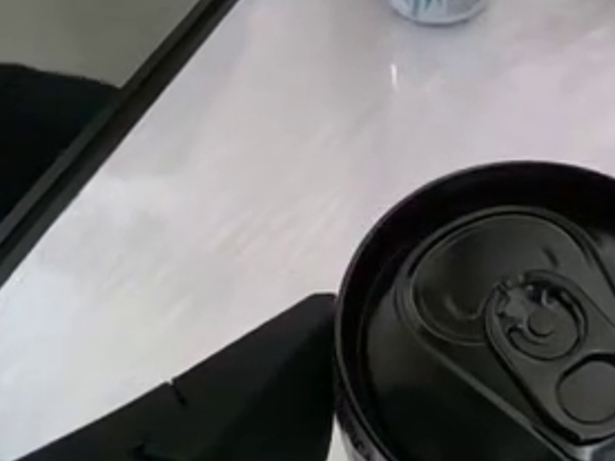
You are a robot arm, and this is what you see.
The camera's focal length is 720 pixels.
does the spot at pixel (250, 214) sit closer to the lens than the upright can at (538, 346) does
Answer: nope
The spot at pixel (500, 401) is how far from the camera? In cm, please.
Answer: about 9.0 centimeters
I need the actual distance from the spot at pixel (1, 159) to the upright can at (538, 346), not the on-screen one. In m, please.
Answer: about 0.519 meters
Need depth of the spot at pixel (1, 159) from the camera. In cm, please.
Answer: about 55.0 centimeters
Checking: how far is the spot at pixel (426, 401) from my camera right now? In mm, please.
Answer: about 93 millimeters
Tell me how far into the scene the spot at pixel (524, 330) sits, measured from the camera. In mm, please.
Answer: about 93 millimeters
